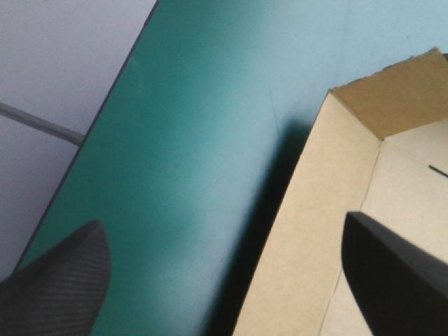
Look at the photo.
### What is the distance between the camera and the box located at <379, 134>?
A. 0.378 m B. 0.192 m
A

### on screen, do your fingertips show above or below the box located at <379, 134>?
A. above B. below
B

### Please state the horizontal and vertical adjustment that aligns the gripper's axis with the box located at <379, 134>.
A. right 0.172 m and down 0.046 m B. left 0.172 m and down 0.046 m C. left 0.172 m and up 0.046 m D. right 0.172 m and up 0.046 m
A

